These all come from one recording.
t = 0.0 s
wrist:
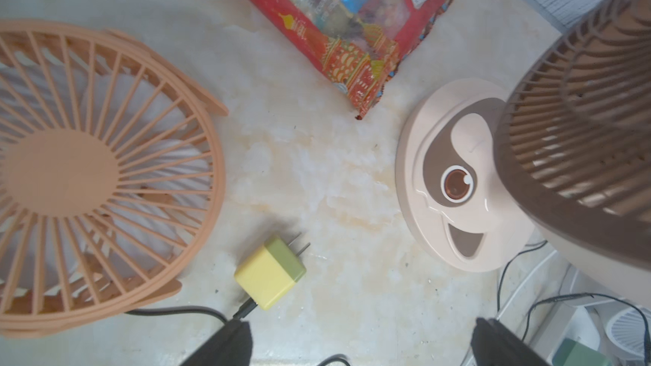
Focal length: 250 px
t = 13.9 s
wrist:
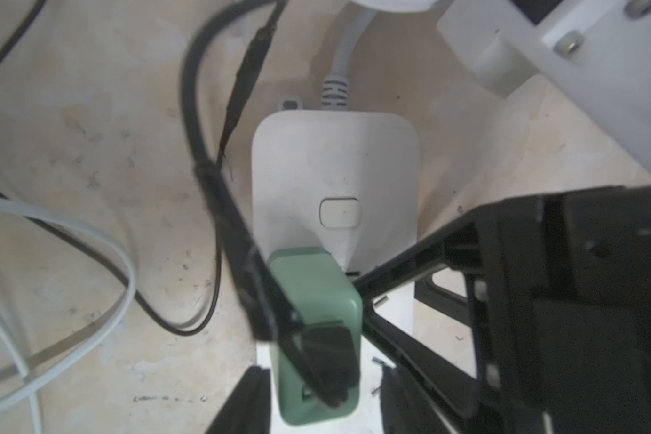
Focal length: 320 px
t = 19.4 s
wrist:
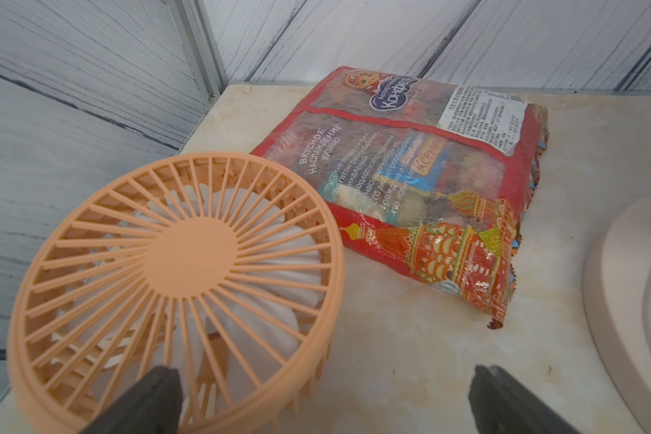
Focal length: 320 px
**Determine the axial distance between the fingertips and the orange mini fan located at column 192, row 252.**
Approx. 2.1 inches.

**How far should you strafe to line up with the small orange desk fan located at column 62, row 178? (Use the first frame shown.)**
6.4 inches left.

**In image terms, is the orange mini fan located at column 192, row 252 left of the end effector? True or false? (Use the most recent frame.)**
True.

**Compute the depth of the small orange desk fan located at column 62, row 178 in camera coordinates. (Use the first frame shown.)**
Approx. 5.6 inches.

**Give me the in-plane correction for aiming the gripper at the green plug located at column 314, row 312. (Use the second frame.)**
0.1 inches right and 0.7 inches up.

